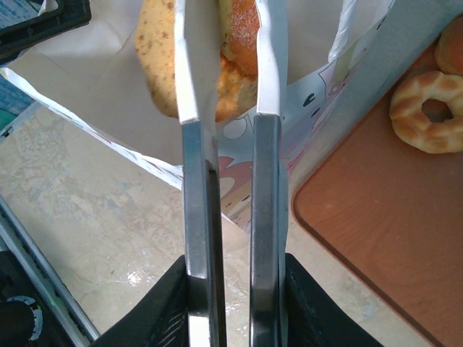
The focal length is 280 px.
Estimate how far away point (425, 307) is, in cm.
30.8
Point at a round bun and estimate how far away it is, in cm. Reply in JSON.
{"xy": [449, 50], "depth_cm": 34.9}
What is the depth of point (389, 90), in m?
0.368
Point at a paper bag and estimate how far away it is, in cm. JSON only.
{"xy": [84, 72], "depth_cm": 15.1}
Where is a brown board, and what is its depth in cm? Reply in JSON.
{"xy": [381, 204], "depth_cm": 34.0}
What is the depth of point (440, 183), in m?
0.335
